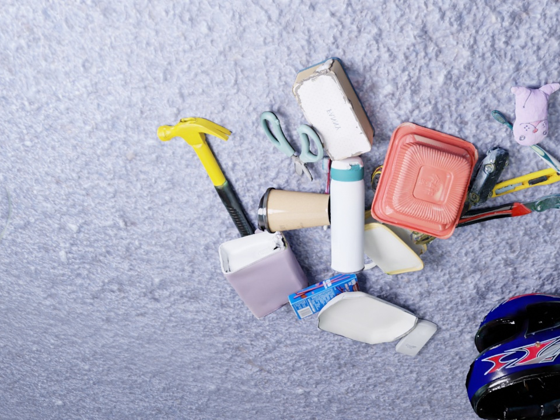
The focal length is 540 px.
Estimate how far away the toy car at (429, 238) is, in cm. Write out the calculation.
Edge pixels: (413, 242), (471, 203)
Physical size across the view ≈ 13.5 cm
Apparent size = sqrt((471 - 413)^2 + (242 - 203)^2) = 70 px
Depth = focal length * physical size / apparent size = 540 * 13.5 / 70 = 104.1 cm
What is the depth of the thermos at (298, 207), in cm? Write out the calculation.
Edge pixels: (258, 210), (329, 210)
Physical size across the view ≈ 14.0 cm
Apparent size = 329 - 258 = 71 px
Depth = focal length * physical size / apparent size = 540 * 14.0 / 71 = 106.5 cm
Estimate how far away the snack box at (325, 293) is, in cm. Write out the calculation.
Edge pixels: (291, 307), (357, 277)
Physical size across the view ≈ 16.2 cm
Apparent size = sqrt((357 - 291)^2 + (307 - 277)^2) = 72 px
Depth = focal length * physical size / apparent size = 540 * 16.2 / 72 = 121.5 cm
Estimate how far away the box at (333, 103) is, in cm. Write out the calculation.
Edge pixels: (311, 66), (356, 156)
Physical size across the view ≈ 17.5 cm
Apparent size = sqrt((356 - 311)^2 + (156 - 66)^2) = 101 px
Depth = focal length * physical size / apparent size = 540 * 17.5 / 101 = 93.6 cm
